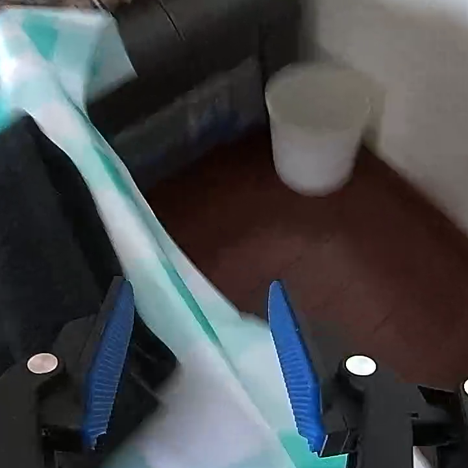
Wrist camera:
Question: How far away from the viewer does the white bin sit? Report lengths in m.
Answer: Approximately 0.894 m.

Question: The length of the white bin is what? Report lengths in m.
Answer: Approximately 0.310 m.

